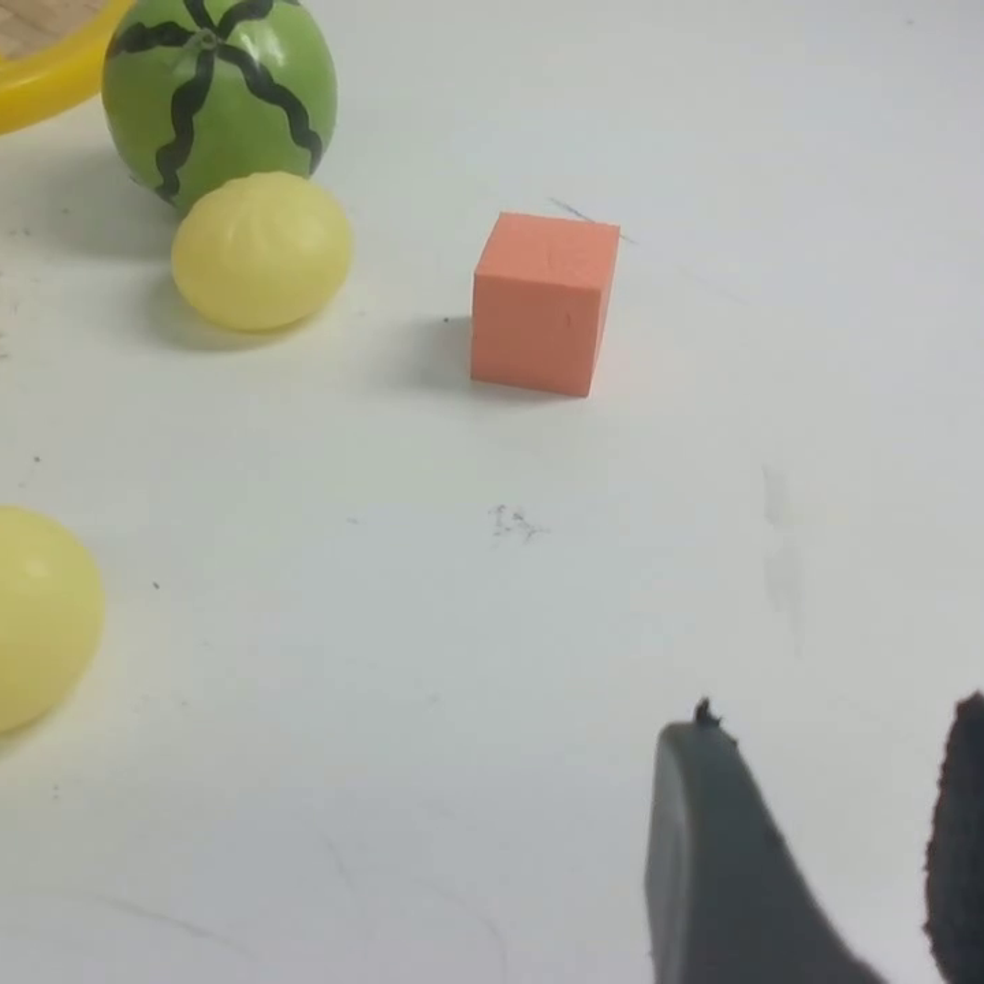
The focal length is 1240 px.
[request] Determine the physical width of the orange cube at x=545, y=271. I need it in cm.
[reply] 3.5 centimeters.
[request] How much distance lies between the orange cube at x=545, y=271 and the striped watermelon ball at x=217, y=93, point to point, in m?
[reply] 0.117 meters.
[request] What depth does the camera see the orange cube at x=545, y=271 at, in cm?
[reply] 32.3 centimeters.
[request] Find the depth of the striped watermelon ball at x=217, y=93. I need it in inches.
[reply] 14.4 inches.
